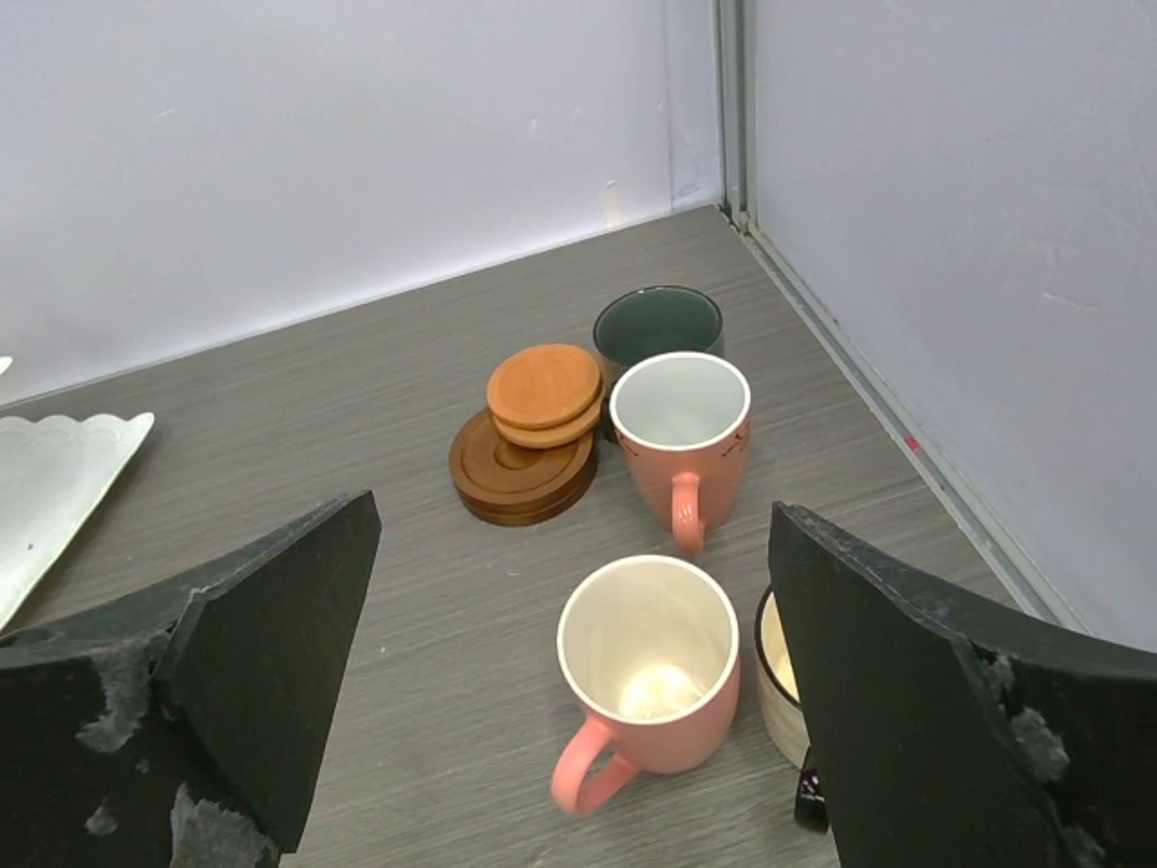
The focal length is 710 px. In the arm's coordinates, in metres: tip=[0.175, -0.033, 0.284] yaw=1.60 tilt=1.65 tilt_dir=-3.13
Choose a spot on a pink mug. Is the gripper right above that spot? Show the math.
Pink mug: at (648, 628)
Where the gripper would land: (693, 859)
Gap right in the image ≈ -0.009 m
Gap up in the image ≈ 0.095 m
Image right, in the arm's axes = (cos(yaw), sin(yaw)) = (cos(1.60), sin(1.60)) = (-0.029, 1.000)
Image up, in the arm's axes = (-sin(yaw), cos(yaw)) = (-1.000, -0.029)
Move = gap right × image right + gap up × image up = -0.009 × (-0.029, 1.000) + 0.095 × (-1.000, -0.029) = (-0.095, -0.012) m
New position = tip + move = (0.175, -0.033) + (-0.095, -0.012) = (0.080, -0.045) m
Distance to move = √((-0.095)² + (-0.012)²) = 0.096 m
Lined up (within 0.02 m)? 0.096 ≥ 0.02, so no
